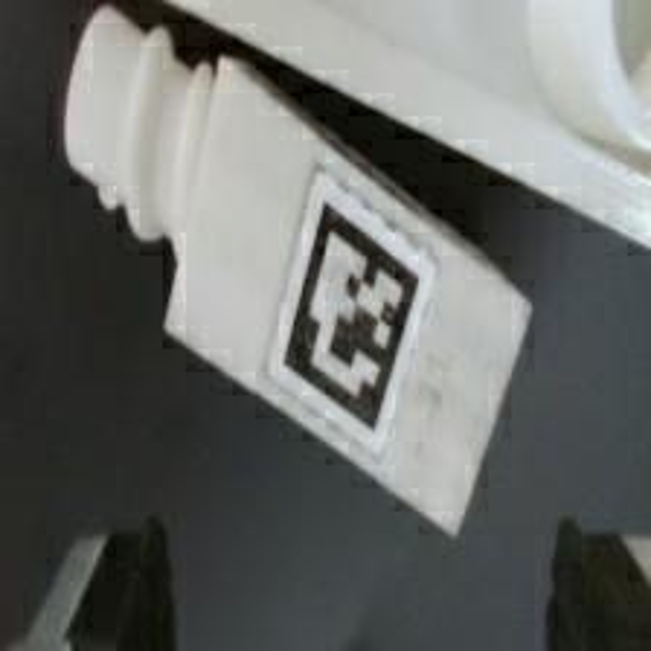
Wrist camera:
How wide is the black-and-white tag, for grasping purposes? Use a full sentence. Edge to edge, the black-and-white tag spans 25 millimeters.
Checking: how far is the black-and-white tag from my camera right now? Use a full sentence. From where the picture was taken, the black-and-white tag is about 87 millimeters away.
